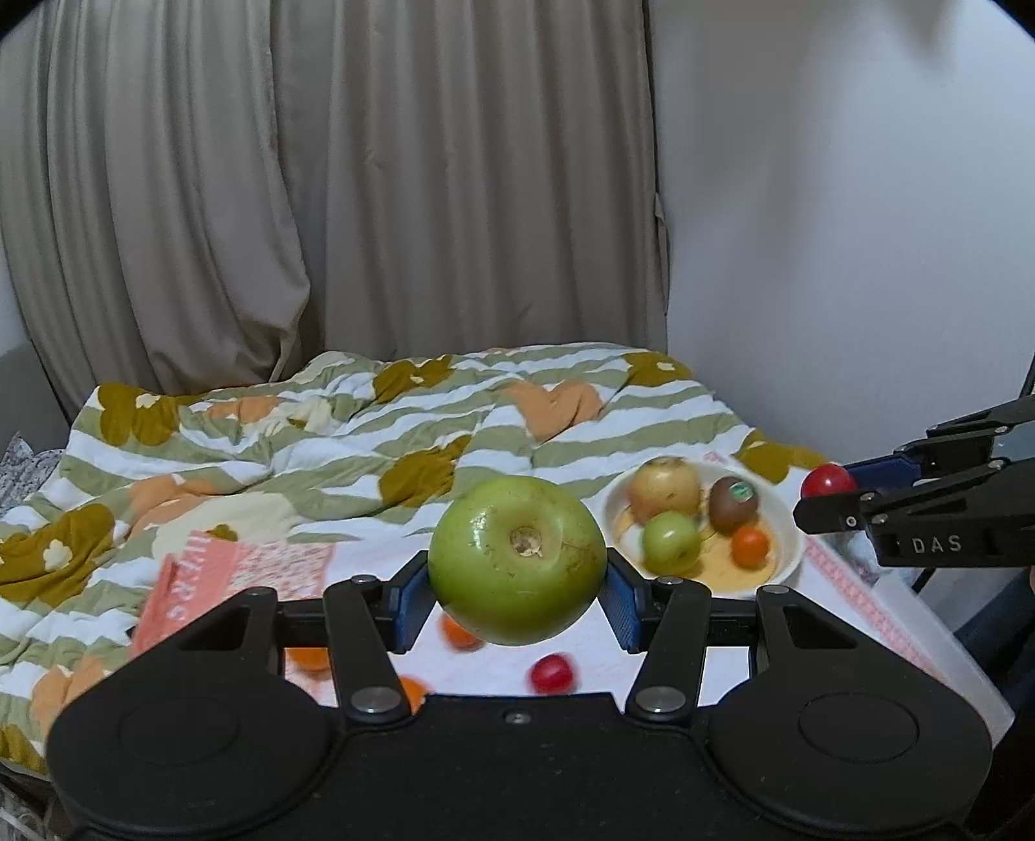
### If the image is turned a quarter turn clockwise, does the kiwi end up higher or lower than the small red fruit near <552, 673>?
lower

### Turning the picture a quarter turn clockwise, is the kiwi then below or above the small red fruit near <552, 673>?
below

